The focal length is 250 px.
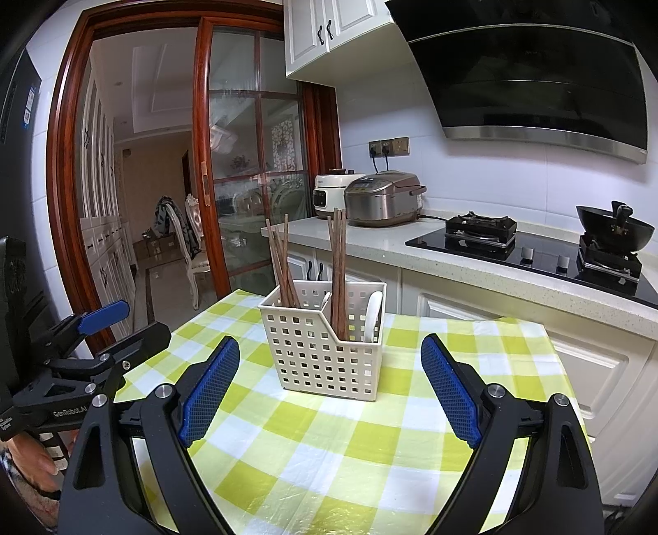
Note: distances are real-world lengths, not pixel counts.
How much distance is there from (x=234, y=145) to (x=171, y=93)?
3.300 m

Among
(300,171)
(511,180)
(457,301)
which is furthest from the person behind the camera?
(300,171)

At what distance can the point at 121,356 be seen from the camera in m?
0.099

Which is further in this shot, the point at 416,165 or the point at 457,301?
the point at 416,165

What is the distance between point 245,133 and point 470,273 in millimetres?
1280

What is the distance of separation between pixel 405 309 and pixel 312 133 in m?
1.239

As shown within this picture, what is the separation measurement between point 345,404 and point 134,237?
18.377 feet

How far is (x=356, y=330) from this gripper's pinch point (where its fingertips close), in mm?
245

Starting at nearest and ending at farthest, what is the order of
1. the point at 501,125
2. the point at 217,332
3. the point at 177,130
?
the point at 217,332
the point at 501,125
the point at 177,130

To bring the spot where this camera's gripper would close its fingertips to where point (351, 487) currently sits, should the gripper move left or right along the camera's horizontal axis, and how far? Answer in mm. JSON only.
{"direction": "right", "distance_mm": 20}

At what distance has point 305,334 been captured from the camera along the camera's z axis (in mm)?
296

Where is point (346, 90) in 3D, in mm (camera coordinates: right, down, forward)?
(91, -1104, 1257)

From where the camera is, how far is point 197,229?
2.852m

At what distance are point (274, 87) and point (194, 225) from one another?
2.199 meters

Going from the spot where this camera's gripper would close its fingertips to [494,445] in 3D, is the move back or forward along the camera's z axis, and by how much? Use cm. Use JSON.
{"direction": "back", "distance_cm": 8.3}

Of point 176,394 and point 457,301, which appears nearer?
point 176,394

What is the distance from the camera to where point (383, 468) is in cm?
21.6

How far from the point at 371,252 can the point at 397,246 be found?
0.248ft

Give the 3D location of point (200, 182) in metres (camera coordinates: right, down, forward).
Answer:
(-0.636, -0.438, 1.068)

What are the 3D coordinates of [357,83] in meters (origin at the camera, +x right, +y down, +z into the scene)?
(0.155, -1.100, 1.183)

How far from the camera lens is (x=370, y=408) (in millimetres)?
307

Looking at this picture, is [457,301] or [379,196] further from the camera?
[379,196]

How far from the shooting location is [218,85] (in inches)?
38.64

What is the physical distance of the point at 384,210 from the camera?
918 mm

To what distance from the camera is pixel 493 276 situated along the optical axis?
0.458 metres

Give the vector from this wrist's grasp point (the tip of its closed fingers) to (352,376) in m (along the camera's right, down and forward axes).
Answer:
(0.026, 0.096, 0.175)

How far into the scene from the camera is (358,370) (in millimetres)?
297
